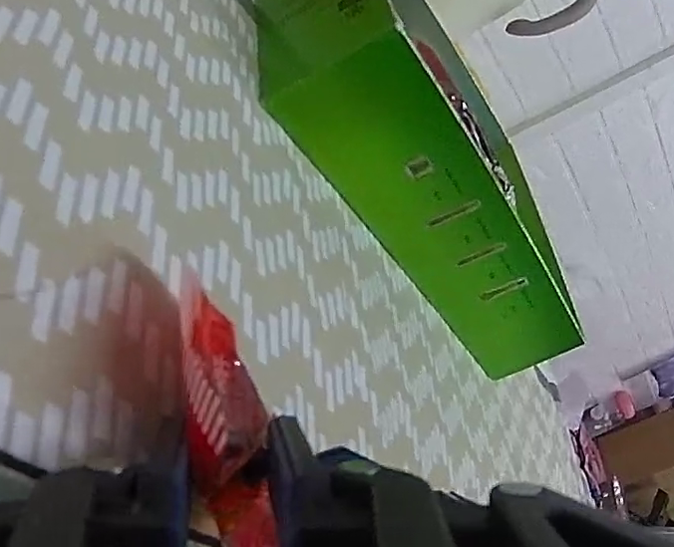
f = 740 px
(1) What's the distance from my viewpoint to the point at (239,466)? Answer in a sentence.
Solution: It's about 15.6 centimetres away.
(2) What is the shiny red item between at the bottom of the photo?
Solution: The gripper's dark fingers
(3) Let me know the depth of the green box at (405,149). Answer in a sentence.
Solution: I'd estimate 33.6 centimetres.
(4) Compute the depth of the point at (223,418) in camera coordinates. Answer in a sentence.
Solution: The camera is 15.9 centimetres from the point at (223,418).
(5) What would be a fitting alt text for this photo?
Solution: A gripper holds a shiny red item over a patterned surface with an open green box on it.
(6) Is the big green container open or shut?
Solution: Open
